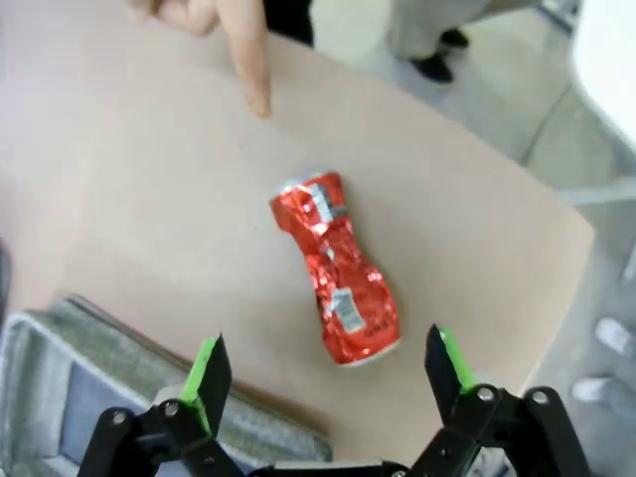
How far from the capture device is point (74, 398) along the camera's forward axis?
10.49 inches

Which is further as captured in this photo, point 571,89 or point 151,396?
point 571,89

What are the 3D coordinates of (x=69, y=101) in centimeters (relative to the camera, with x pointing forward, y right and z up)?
(26.5, -23.2, 13.7)

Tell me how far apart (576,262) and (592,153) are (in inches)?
45.44

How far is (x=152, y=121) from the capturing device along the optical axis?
26.4cm

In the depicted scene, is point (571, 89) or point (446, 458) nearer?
point (446, 458)

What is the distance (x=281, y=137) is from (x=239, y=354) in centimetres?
16.8

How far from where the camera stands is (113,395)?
26.3 cm

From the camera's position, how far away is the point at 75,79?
0.866 feet

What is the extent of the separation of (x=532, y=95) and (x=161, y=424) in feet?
4.45

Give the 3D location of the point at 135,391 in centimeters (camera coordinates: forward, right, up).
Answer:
(20.2, -11.6, -9.2)

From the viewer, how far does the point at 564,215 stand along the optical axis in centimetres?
26.0

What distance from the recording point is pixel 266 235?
0.27 m

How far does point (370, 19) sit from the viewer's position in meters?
1.03

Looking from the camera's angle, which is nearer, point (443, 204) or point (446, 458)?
point (446, 458)

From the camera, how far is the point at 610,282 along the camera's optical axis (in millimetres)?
1070

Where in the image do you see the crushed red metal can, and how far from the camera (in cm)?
[337,281], 22.2 cm

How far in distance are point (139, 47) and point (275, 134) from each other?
0.518 ft
